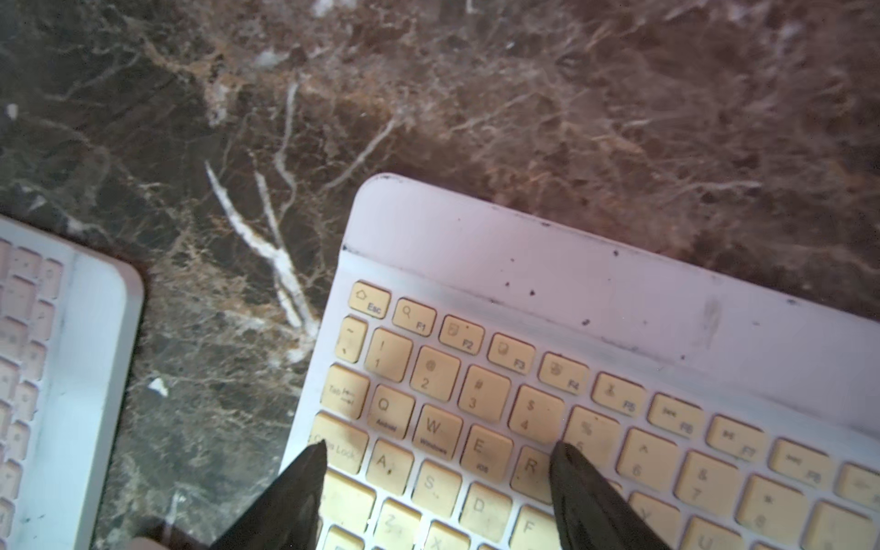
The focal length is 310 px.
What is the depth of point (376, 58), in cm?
11.2
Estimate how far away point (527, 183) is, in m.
0.103
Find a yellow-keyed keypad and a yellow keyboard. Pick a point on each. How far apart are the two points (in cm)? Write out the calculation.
Yellow-keyed keypad: pixel (539, 409), depth ≈ 9.3 cm
Yellow keyboard: pixel (450, 402), depth ≈ 9.7 cm
Offset in the image plane ≈ 2.7 cm
Depth offset = 9.7 − 9.3 = 0.4 cm
Total distance = √(offset in the image plane² + depth offset²) = √(2.7² + 0.4²) = 2.7 cm
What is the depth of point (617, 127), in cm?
9.9
